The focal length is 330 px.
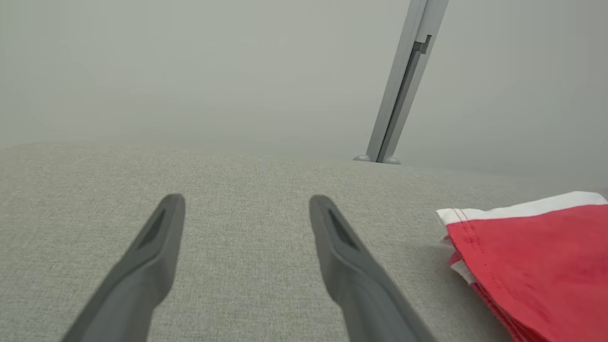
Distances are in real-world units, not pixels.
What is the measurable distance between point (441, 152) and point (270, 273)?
0.663 meters

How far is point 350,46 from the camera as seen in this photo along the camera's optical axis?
663 mm

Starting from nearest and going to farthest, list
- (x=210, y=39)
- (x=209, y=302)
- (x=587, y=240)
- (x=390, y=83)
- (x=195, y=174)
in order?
1. (x=209, y=302)
2. (x=587, y=240)
3. (x=195, y=174)
4. (x=210, y=39)
5. (x=390, y=83)

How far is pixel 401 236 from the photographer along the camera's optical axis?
0.312 metres

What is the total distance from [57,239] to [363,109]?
0.618m

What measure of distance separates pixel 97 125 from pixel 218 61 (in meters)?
0.326

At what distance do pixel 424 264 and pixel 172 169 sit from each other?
0.918 ft

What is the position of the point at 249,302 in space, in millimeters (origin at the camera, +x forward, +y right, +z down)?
(223, -38, 92)

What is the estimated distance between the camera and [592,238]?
254 mm

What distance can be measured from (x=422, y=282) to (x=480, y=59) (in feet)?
1.946

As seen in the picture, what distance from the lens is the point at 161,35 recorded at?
61.8 centimetres

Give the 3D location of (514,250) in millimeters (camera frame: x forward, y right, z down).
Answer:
(245, 146, 56)

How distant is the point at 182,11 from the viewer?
60.1cm

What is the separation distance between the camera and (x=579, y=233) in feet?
0.840

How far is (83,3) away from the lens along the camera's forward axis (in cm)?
57.4

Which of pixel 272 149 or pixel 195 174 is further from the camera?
pixel 272 149

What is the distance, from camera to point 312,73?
2.238 feet

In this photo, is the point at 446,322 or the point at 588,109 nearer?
the point at 446,322

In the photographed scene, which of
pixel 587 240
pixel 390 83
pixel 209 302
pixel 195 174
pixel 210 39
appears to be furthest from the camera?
pixel 390 83

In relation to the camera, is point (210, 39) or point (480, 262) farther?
point (210, 39)

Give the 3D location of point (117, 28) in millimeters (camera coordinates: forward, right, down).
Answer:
(602, -366, -283)

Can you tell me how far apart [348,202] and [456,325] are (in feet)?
0.491

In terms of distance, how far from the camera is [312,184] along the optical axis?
1.246 feet
